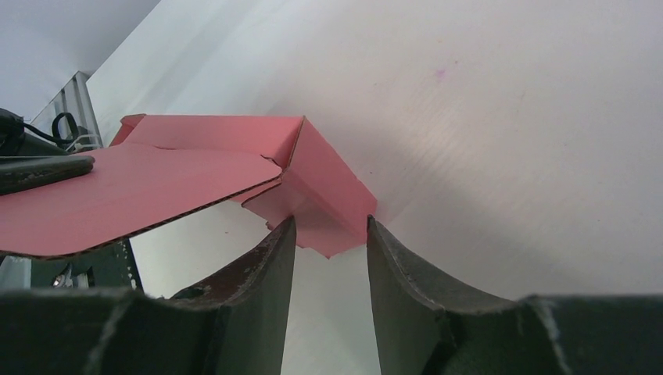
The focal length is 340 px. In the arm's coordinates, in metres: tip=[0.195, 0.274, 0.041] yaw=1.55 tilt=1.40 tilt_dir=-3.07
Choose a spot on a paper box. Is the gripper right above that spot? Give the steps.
Paper box: at (313, 183)
Going straight down, the gripper lands at: (330, 225)
Offset right in the picture ≈ 0.005 m (measured in the arm's xy plane; from this camera angle, the point appears left of the landing spot)
Offset up in the picture ≈ 0.009 m
Picture right, in the arm's axes = (cos(yaw), sin(yaw)) = (cos(1.55), sin(1.55)) = (0.021, 1.000)
Picture up, in the arm's axes = (-sin(yaw), cos(yaw)) = (-1.000, 0.021)
Move = offset right * picture right + offset up * picture up = 0.005 * (0.021, 1.000) + 0.009 * (-1.000, 0.021) = (-0.009, 0.005) m
Goal = tip + move = (0.195, 0.274) + (-0.009, 0.005) = (0.186, 0.279) m
Distance to move = sqrt((-0.009)^2 + 0.005^2) = 0.010 m
Lined up (within 0.02 m)? 0.010 < 0.02, so yes
